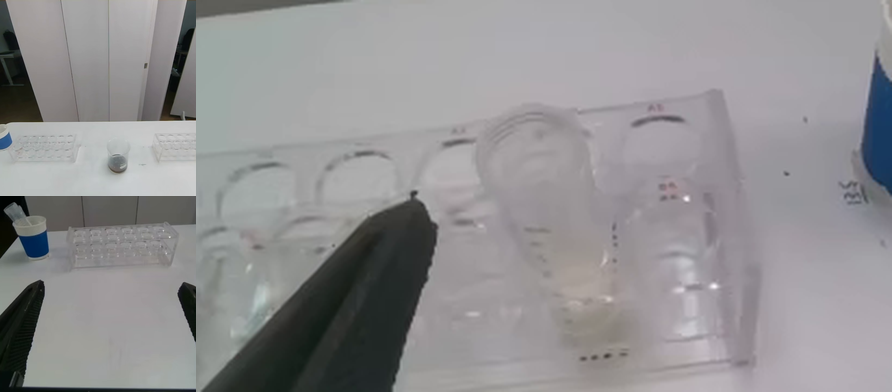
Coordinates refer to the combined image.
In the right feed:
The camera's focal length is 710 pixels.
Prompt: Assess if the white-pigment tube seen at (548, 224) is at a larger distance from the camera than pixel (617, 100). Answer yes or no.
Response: no

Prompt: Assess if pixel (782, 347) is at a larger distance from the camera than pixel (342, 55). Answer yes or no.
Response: no

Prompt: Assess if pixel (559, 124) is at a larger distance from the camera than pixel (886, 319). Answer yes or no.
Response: no

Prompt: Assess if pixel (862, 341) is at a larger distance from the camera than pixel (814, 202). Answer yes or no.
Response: no

